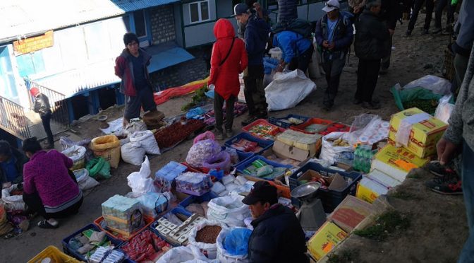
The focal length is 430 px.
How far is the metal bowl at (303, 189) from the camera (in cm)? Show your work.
Opposite edges: (290, 195), (320, 186)
True span ~ 32.0 cm
Span in pixels = sqrt((320 - 290)**2 + (195 - 186)**2) = 31 px
Depth = focal length * true span / span in pixels = 430 * 32.0 / 31 = 443.9 cm
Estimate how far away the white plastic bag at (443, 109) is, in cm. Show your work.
Opposite edges: (451, 94), (441, 121)
True span ~ 34.5 cm
Span in pixels = sqrt((451 - 441)**2 + (121 - 94)**2) = 29 px
Depth = focal length * true span / span in pixels = 430 * 34.5 / 29 = 511.6 cm
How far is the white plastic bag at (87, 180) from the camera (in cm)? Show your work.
Opposite edges: (82, 168), (90, 188)
True span ~ 31.2 cm
Span in pixels = sqrt((90 - 82)**2 + (188 - 168)**2) = 22 px
Depth = focal length * true span / span in pixels = 430 * 31.2 / 22 = 609.8 cm
